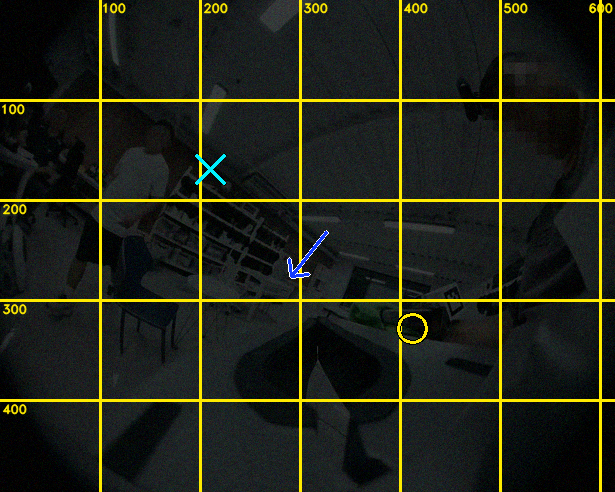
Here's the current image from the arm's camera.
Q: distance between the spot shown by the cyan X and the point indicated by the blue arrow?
424 centimeters

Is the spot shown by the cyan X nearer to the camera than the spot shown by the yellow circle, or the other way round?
the spot shown by the yellow circle

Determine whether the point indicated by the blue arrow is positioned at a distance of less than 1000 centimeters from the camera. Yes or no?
yes

